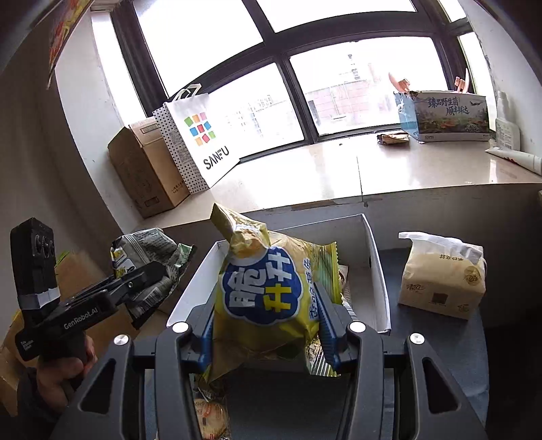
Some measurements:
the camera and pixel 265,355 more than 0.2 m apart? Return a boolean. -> false
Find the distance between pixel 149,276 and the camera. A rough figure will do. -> Close to 17 cm.
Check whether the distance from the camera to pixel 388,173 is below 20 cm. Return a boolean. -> false
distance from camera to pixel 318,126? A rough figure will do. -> Approximately 80 cm.
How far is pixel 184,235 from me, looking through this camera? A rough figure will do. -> The depth is 59 cm.
